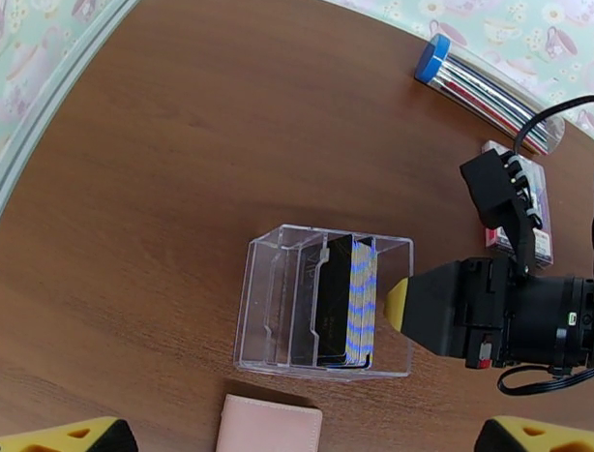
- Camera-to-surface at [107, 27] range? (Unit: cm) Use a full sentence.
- Seen from the camera, the surface at [107, 27] lies at a depth of 40.1 centimetres.
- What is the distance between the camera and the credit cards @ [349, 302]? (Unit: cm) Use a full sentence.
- The z-distance from the camera to the credit cards @ [349, 302] is 27.0 centimetres.
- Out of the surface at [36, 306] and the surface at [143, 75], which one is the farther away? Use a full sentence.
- Between the surface at [36, 306] and the surface at [143, 75], the object deeper in the scene is the surface at [143, 75].
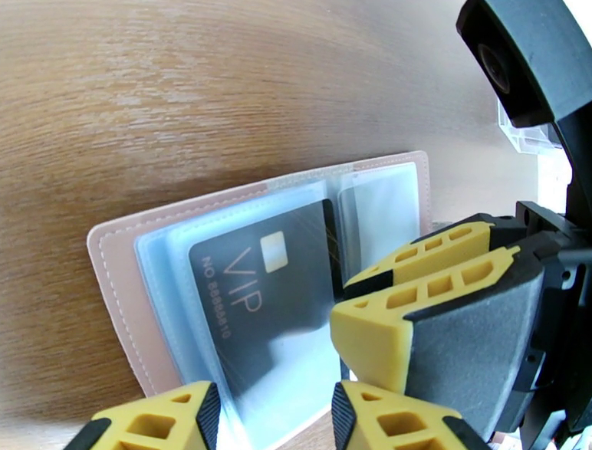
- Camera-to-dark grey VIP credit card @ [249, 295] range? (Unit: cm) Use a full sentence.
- Seen from the camera, the dark grey VIP credit card @ [249, 295] lies at a depth of 9.5 centimetres.
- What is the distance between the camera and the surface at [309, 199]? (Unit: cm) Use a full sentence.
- The z-distance from the camera to the surface at [309, 199] is 11.1 centimetres.
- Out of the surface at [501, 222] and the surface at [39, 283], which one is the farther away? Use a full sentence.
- Between the surface at [501, 222] and the surface at [39, 283], the object deeper in the scene is the surface at [501, 222].
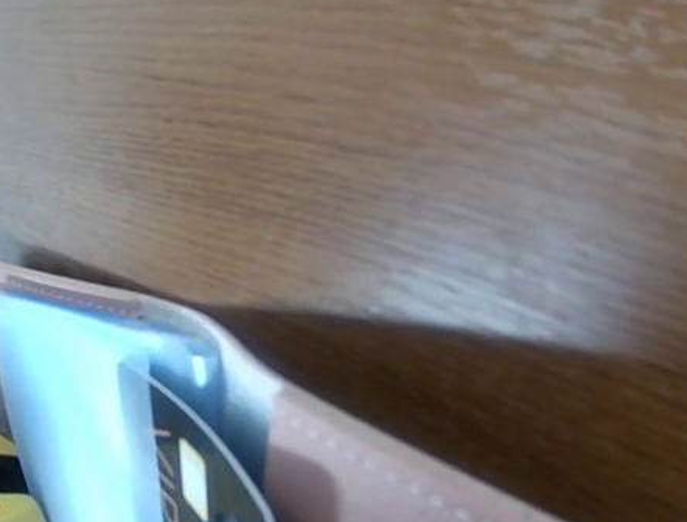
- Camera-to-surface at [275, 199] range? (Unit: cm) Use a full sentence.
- Seen from the camera, the surface at [275, 199] lies at a depth of 8.6 centimetres.
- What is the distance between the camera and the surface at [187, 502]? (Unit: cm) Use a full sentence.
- The z-distance from the camera to the surface at [187, 502] is 9.1 centimetres.
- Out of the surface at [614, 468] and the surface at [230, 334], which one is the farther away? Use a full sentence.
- Between the surface at [614, 468] and the surface at [230, 334], the object deeper in the scene is the surface at [230, 334].
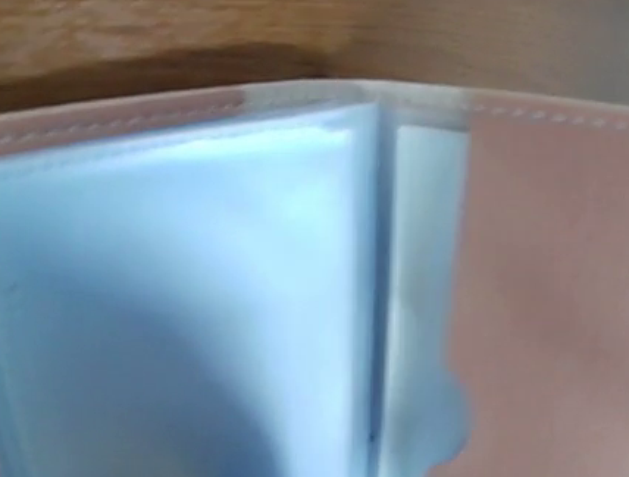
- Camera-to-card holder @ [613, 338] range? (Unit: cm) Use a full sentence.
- Seen from the camera, the card holder @ [613, 338] lies at a depth of 7.5 centimetres.
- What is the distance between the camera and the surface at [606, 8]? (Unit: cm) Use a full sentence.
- The z-distance from the camera to the surface at [606, 8] is 15.9 centimetres.
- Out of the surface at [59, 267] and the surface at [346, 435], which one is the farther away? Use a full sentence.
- Between the surface at [59, 267] and the surface at [346, 435], the object deeper in the scene is the surface at [346, 435].
